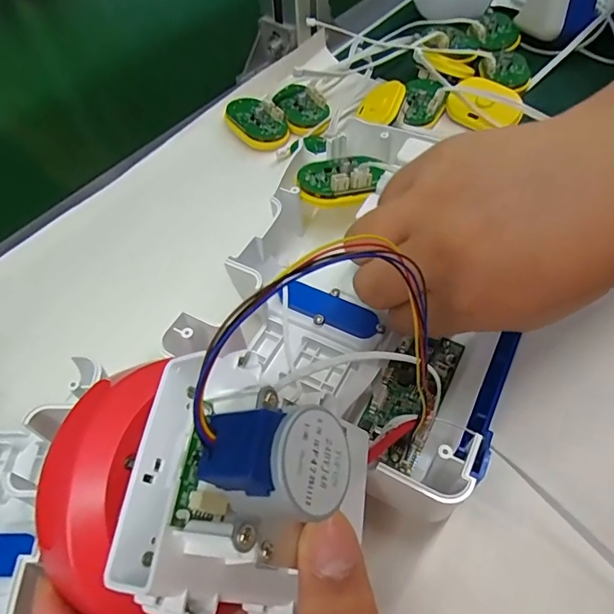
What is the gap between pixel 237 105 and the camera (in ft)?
1.179

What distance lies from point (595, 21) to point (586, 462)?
35.4cm

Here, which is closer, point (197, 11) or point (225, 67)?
point (197, 11)

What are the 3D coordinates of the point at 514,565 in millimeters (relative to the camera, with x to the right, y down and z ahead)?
(86, 107, 199)

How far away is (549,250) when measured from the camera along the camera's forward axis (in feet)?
0.513

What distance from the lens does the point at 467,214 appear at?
159 mm

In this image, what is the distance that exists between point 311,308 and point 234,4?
91.7cm

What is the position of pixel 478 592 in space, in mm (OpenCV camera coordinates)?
(70, 117, 196)

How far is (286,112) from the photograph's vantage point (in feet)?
1.169

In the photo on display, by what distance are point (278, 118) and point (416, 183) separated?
211 mm

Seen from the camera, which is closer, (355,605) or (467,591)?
(355,605)

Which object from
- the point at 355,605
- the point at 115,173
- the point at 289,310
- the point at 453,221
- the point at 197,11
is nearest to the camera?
the point at 355,605

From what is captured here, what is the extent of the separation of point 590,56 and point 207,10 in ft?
2.455

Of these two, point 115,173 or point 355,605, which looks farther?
point 115,173

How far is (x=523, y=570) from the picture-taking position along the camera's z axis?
0.198 m

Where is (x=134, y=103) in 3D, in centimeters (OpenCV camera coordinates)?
(-29.1, -34.3, 80.9)

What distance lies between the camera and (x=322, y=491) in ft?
0.329

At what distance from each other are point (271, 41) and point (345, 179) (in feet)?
0.691

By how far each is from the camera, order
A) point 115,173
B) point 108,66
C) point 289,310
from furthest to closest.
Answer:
point 108,66
point 115,173
point 289,310

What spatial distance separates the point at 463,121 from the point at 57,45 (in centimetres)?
60.5

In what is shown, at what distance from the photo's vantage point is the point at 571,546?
197mm

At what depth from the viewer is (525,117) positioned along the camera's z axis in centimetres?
32.9

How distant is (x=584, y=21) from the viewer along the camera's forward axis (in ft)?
1.267
